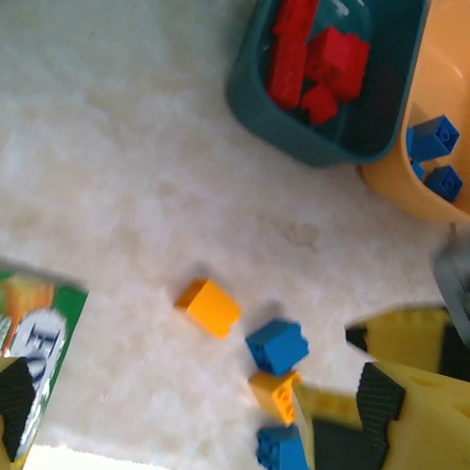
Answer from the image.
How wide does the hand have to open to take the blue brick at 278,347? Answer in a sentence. To grasp the blue brick at 278,347, the gripper must open about 5 cm.
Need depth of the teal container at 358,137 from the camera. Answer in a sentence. Looking through the camera, the teal container at 358,137 is about 39 cm away.
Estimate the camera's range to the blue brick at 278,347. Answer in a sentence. The depth of the blue brick at 278,347 is 32 cm.
